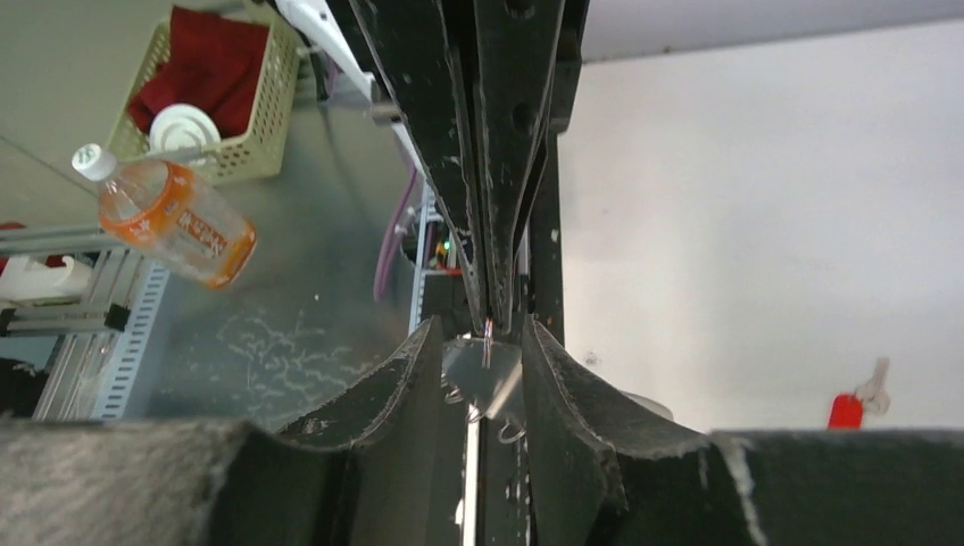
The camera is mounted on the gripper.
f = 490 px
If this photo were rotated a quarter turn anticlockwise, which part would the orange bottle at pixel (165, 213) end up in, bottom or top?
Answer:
bottom
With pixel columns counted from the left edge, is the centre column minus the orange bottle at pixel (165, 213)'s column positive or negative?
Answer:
positive
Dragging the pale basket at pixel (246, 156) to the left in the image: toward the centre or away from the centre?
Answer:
away from the centre
